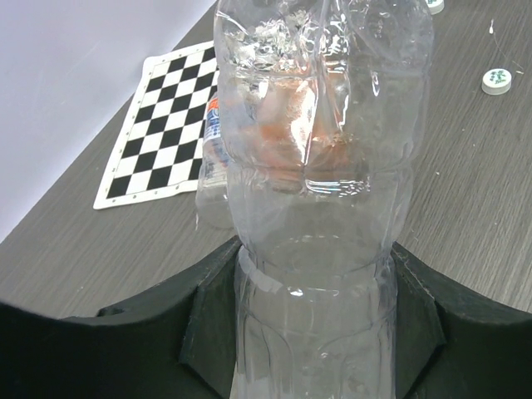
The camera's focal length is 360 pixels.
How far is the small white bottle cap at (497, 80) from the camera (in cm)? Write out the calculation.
Real span ≈ 3.1 cm
Opposite edges: (497, 68), (497, 95)
Apparent span = 95 − 68 = 27 px
Distance from the camera = focal length × real span / apparent span = 360 × 3.1 / 27 = 41.3 cm
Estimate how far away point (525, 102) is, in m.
0.38
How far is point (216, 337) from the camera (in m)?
0.10
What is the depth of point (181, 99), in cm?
59.5
